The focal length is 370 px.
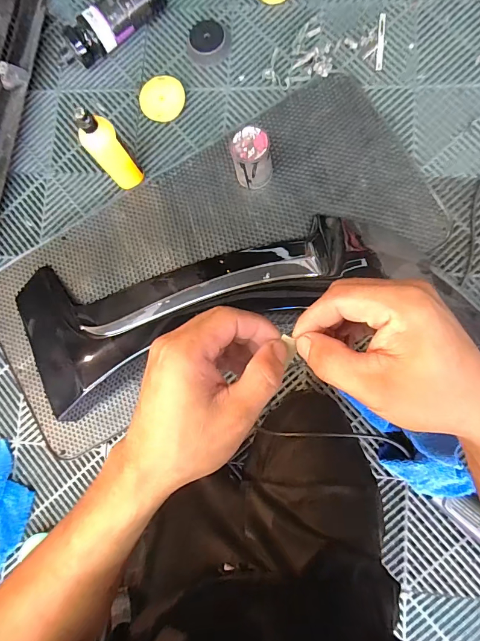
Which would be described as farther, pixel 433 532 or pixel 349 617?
pixel 433 532

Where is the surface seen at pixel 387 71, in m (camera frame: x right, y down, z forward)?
(0.308, -0.520, 0.776)

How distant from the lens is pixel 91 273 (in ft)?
2.588

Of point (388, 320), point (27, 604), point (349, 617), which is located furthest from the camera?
point (349, 617)

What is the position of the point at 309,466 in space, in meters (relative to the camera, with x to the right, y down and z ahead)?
(0.102, 0.215, 0.547)

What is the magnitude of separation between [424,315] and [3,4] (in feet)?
3.693

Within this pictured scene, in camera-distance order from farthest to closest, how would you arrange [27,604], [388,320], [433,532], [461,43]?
[461,43]
[433,532]
[27,604]
[388,320]

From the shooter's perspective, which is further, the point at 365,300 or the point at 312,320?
the point at 312,320

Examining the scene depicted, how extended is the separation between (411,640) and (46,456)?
78.0 centimetres

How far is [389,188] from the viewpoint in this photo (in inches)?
29.24

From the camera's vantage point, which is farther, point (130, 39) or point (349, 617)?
point (130, 39)

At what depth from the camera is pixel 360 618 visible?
42.8cm

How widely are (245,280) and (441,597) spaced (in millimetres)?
677

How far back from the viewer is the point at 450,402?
7.96 inches

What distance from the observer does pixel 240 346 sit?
27.4 cm

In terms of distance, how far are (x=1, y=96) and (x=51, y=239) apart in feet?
1.146

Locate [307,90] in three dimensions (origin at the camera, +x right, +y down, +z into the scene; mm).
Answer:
(143, -483, 781)

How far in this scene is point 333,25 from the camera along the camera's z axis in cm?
79.4

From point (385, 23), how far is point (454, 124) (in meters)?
0.267

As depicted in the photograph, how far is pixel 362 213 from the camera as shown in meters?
0.739

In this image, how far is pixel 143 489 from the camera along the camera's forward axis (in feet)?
0.722

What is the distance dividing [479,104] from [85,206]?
84.6 cm

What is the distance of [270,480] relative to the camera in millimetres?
556
